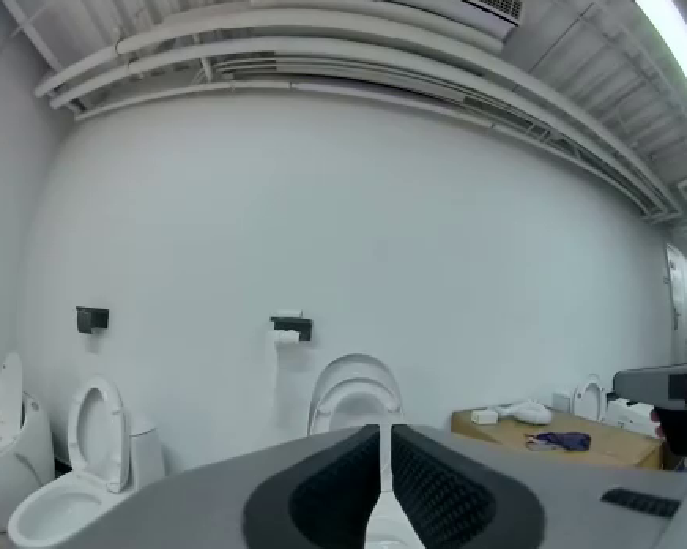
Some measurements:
depth from camera for the point at x=569, y=201
I need it in centimetres. Return JSON. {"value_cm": 140}
What distance is there between the point at x=493, y=139 and the point at x=353, y=209? I need it in centimetres. Return JSON. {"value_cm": 122}
Could you work out the distance between the point at x=583, y=283 and the point at x=342, y=344? I need it in centimetres. Return JSON. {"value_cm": 181}
